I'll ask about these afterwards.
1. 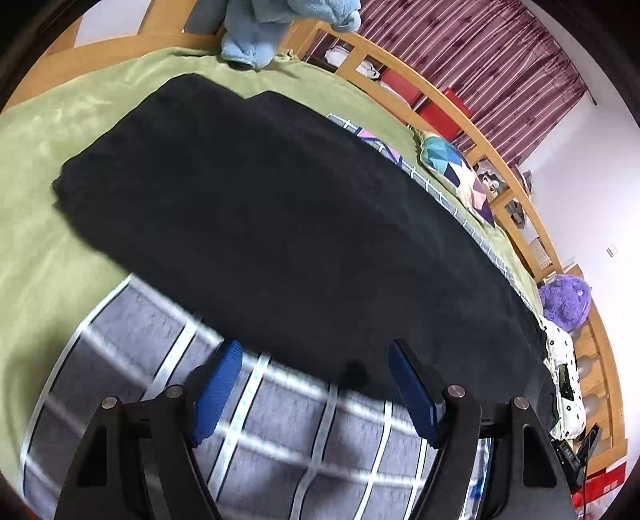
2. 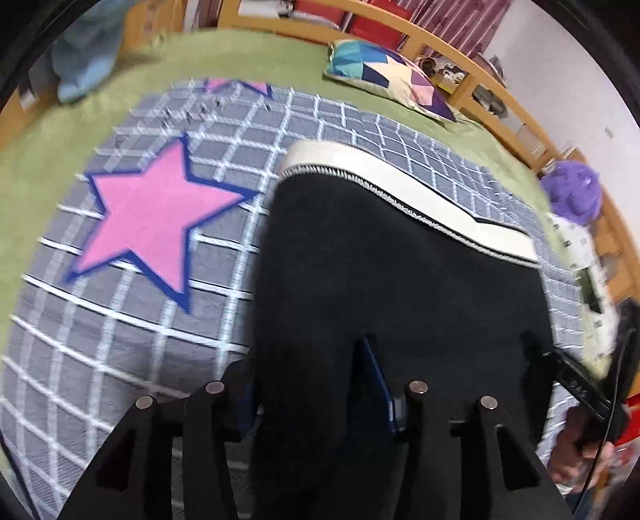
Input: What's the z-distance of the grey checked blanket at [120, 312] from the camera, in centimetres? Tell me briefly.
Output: Roughly 12.8cm from the viewpoint.
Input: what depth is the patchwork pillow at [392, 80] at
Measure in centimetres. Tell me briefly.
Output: That's 43.0cm.
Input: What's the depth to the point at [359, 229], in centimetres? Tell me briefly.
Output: That's 14.3cm.
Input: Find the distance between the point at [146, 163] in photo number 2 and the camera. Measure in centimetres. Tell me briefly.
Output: It's about 18.0cm away.
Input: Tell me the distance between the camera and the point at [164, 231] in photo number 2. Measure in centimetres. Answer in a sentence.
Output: The camera is 16.4cm from the point at [164, 231] in photo number 2.
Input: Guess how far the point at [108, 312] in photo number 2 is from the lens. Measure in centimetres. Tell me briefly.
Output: Roughly 12.4cm.
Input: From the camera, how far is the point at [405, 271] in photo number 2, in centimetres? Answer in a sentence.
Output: The camera is 14.9cm from the point at [405, 271] in photo number 2.
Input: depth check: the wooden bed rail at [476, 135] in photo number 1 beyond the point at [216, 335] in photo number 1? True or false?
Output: true
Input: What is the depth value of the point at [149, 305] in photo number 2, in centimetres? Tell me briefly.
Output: Close to 13.9cm.
